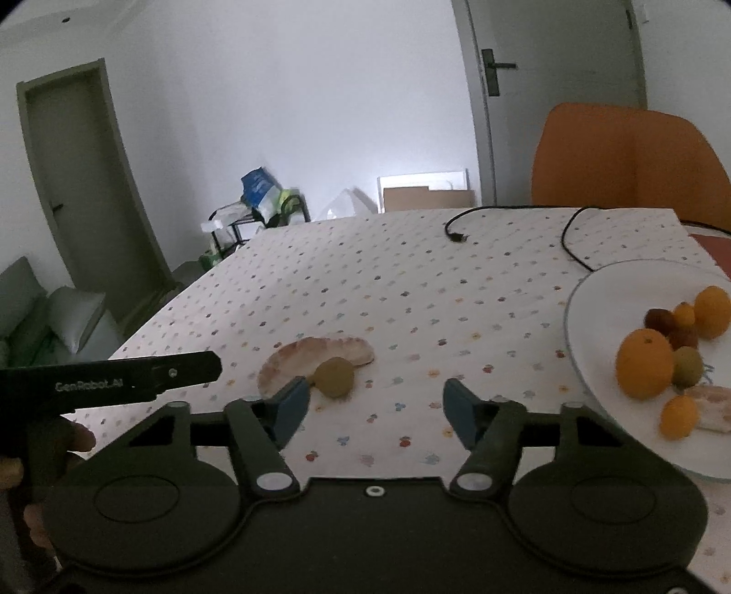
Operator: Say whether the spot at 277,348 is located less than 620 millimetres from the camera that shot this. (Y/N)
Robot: Y
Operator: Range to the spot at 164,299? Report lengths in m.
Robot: It's roughly 2.195 metres from the lens.
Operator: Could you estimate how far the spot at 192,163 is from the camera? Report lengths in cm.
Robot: 197.6 centimetres, roughly.
